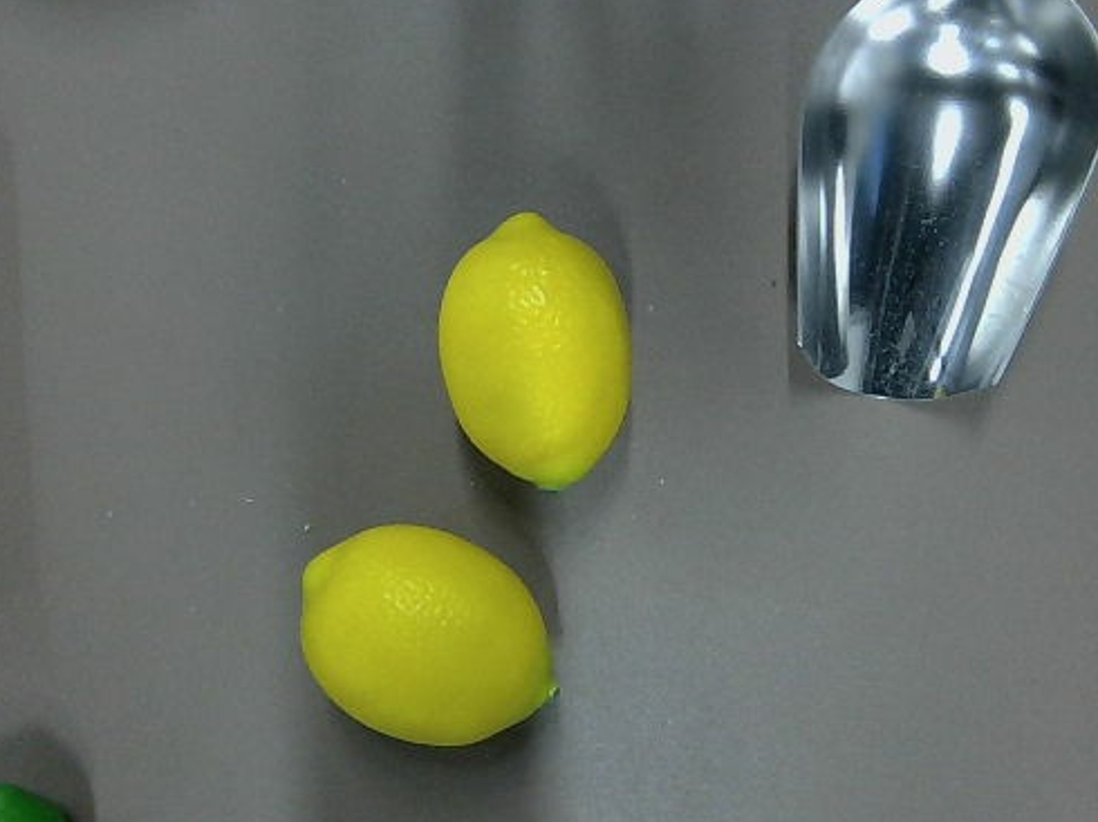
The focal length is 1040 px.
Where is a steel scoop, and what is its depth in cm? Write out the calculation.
Pixel: (955, 115)
Edges: (825, 43), (1096, 152)
Size in the image = √((1096 − 825)² + (152 − 43)²) = 292 px
Real size ≈ 9.4 cm
Depth = focal length × real size / size in the image = 1040 × 9.4 / 292 = 33.5 cm
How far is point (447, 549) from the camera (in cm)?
34.6
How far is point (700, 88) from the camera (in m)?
0.38
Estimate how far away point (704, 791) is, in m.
0.38
